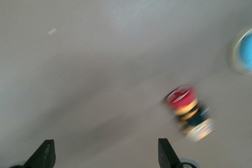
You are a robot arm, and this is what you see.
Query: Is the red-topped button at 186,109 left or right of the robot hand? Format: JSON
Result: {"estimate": "right"}
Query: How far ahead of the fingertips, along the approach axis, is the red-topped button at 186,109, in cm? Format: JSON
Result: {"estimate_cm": 8.6}
